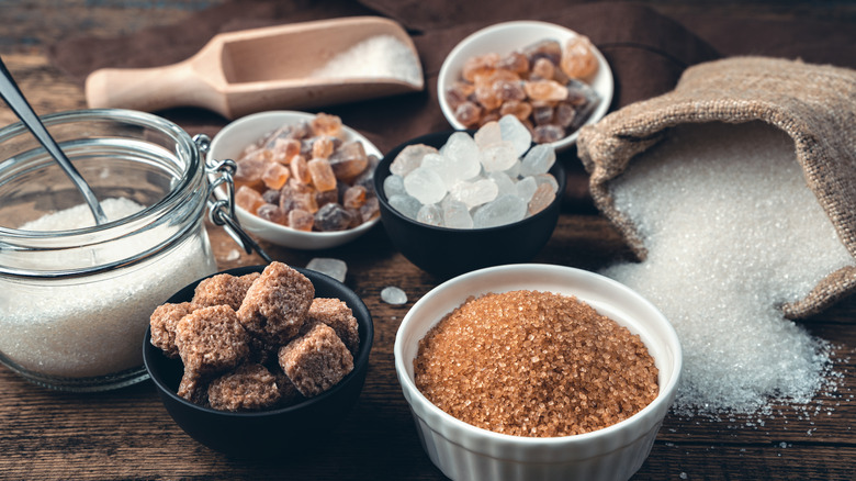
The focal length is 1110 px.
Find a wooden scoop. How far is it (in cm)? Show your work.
Location: (257, 73)
Edges: (86, 92), (415, 49)
Span in pixels = sqrt((415 - 86)**2 + (92 - 49)**2) = 332 px
Actual span ~ 16.3 cm
Depth = focal length * actual span / span in pixels = 1110 * 16.3 / 332 = 54.5 cm
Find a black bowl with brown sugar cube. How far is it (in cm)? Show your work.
Location: (259, 359)
Edges: (147, 368), (371, 346)
Span in pixels = sqrt((371 - 147)**2 + (368 - 346)**2) = 225 px
Actual span ~ 7.1 cm
Depth = focal length * actual span / span in pixels = 1110 * 7.1 / 225 = 35.0 cm
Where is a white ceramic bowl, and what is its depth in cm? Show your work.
Location: (271, 228)
Edges: (238, 119), (330, 246)
Span in pixels = sqrt((330 - 238)**2 + (246 - 119)**2) = 157 px
Actual span ~ 7.0 cm
Depth = focal length * actual span / span in pixels = 1110 * 7.0 / 157 = 49.5 cm
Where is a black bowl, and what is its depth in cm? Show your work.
Location: (272, 422)
Edges: (171, 415), (367, 362)
Span in pixels = sqrt((367 - 171)**2 + (415 - 362)**2) = 203 px
Actual span ~ 6.4 cm
Depth = focal length * actual span / span in pixels = 1110 * 6.4 / 203 = 35.0 cm
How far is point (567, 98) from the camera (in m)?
0.516
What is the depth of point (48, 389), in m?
0.408
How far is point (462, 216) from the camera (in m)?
0.421
